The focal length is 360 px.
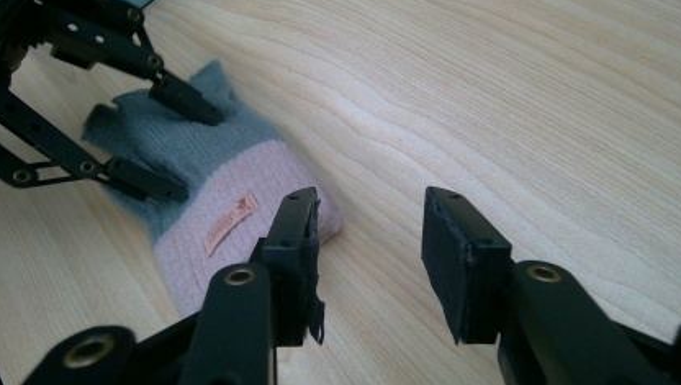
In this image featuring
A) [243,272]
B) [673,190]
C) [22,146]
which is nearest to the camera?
[243,272]

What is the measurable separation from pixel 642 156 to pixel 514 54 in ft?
0.281

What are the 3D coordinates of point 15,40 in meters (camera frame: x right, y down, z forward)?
(-0.136, -0.064, 0.149)

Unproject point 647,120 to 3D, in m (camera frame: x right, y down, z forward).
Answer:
(0.156, -0.037, 0.179)

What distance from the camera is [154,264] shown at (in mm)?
196

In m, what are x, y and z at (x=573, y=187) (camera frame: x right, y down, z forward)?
(0.114, -0.002, 0.173)

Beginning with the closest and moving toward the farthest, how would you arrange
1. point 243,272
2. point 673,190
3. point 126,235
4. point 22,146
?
point 243,272, point 673,190, point 126,235, point 22,146

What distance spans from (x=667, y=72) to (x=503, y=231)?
12.7 cm

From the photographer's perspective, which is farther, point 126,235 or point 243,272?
point 126,235

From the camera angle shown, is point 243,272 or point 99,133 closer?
point 243,272

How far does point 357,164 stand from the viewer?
0.198 metres

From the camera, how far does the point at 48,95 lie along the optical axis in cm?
26.6

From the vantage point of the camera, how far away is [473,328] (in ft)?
0.244

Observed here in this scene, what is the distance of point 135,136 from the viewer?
0.204m

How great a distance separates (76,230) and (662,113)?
332 mm

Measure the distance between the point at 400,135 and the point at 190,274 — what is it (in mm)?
131

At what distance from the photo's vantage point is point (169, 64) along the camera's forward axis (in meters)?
0.255

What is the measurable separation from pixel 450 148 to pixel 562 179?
56 millimetres

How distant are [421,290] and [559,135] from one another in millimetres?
109

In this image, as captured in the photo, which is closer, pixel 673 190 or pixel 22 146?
pixel 673 190

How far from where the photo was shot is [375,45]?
22.9cm

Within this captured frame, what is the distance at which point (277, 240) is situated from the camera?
75 mm

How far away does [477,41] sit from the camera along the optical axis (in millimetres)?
216
